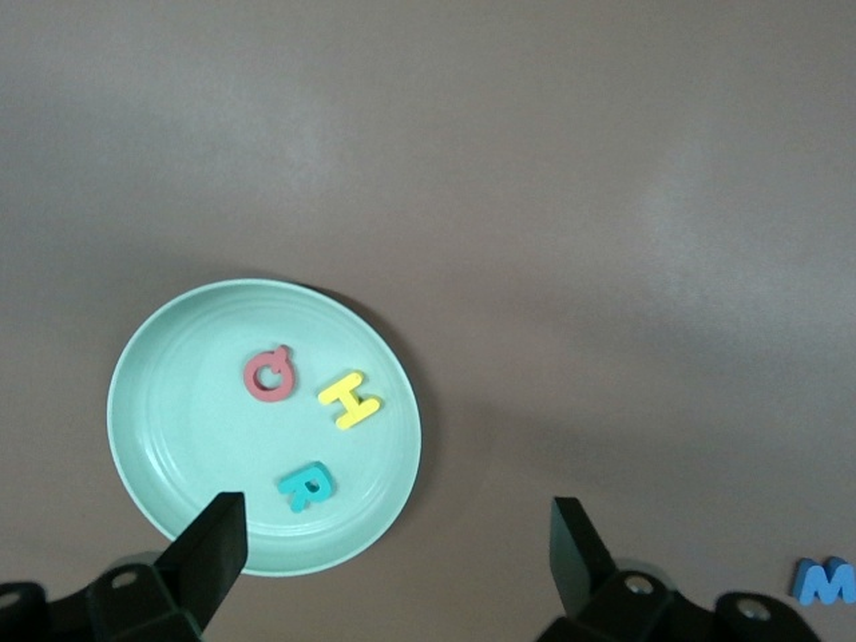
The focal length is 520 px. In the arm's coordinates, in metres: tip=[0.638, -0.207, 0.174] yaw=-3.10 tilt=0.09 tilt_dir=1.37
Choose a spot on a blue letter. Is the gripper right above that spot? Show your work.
Blue letter: pixel (831, 581)
Going straight down, the gripper lands at: (422, 373)
Gap right in the picture ≈ 0.277 m
Gap up in the picture ≈ -0.151 m
Picture right, in the arm's axes = (cos(yaw), sin(yaw)) = (cos(-3.10), sin(-3.10)) = (-0.999, -0.042)
Picture up, in the arm's axes = (-sin(yaw), cos(yaw)) = (0.042, -0.999)
Move = gap right × picture right + gap up × picture up = 0.277 × (-0.999, -0.042) + (-0.151) × (0.042, -0.999) = (-0.283, 0.139) m
New position = tip + move = (0.638, -0.207) + (-0.283, 0.139) = (0.355, -0.068) m
Distance to move = √((-0.283)² + 0.139²) = 0.315 m
Lined up (within 0.02 m)? 0.315 ≥ 0.02, so no
